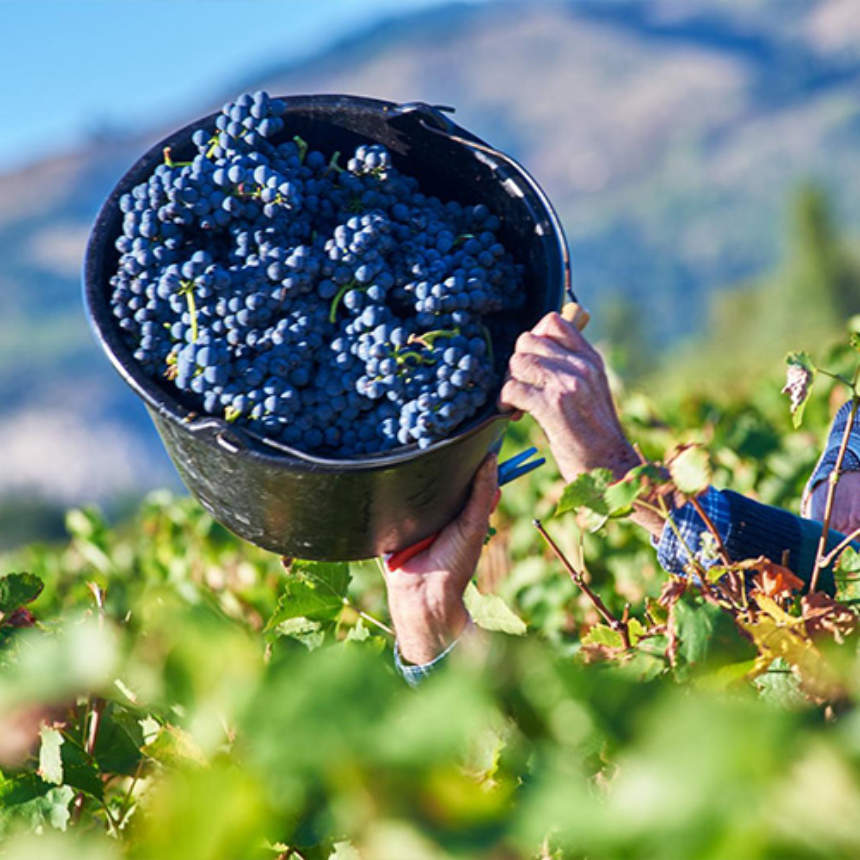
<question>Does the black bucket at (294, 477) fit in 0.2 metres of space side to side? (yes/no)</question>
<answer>No.</answer>
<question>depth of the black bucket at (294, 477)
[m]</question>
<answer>1.22 metres.</answer>
